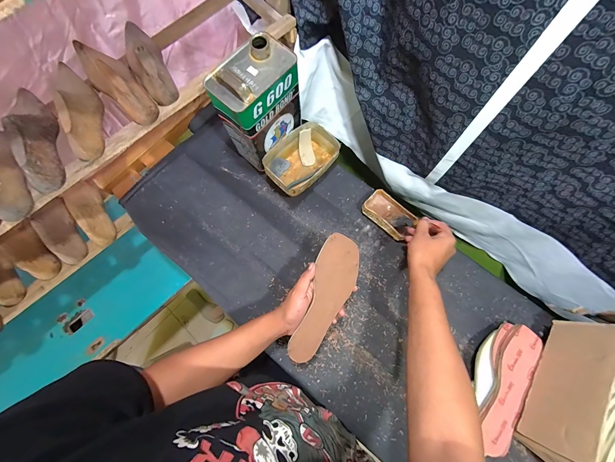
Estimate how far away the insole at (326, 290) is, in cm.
49.6
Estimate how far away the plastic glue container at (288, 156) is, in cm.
66.8
